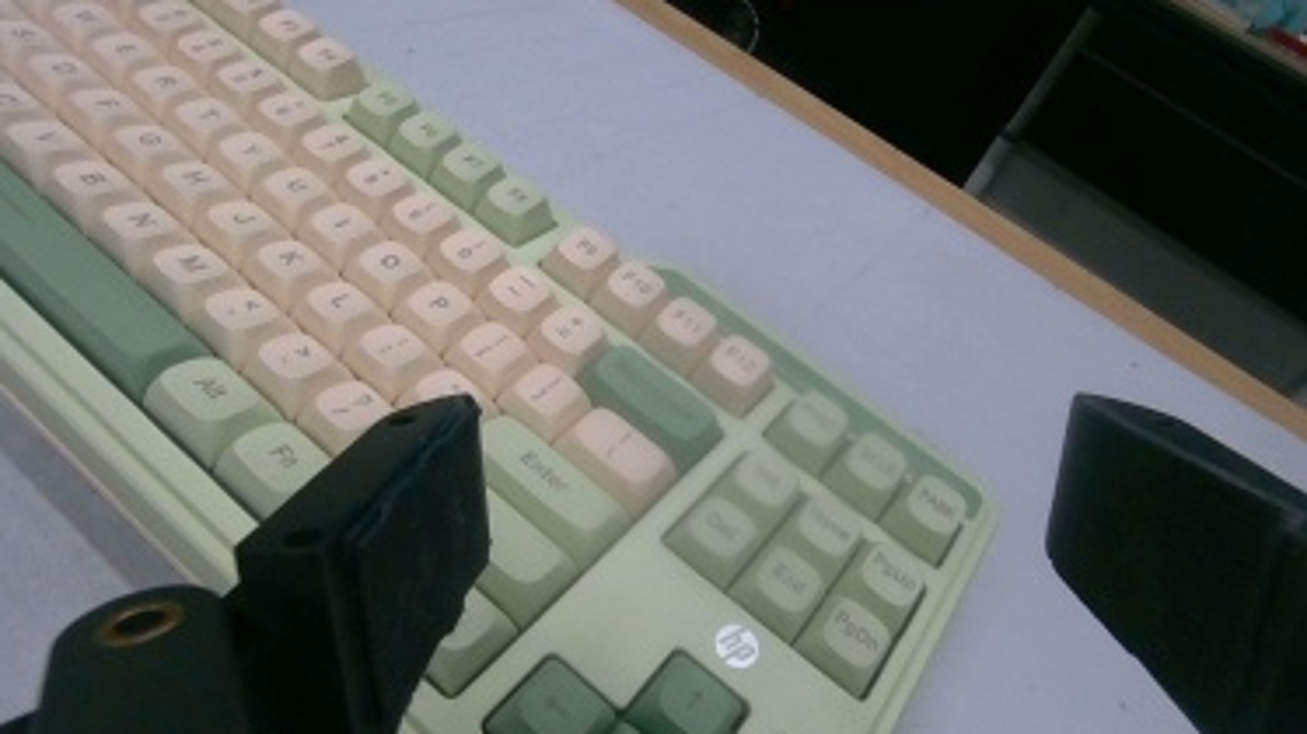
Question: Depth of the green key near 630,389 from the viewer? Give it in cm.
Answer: about 19.5 centimetres

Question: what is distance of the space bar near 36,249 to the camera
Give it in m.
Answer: about 0.169 metres

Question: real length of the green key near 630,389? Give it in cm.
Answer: about 3.7 centimetres

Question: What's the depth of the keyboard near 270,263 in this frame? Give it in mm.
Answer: about 187 millimetres

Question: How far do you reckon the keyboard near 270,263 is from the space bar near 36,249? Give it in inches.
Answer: about 1.8 inches

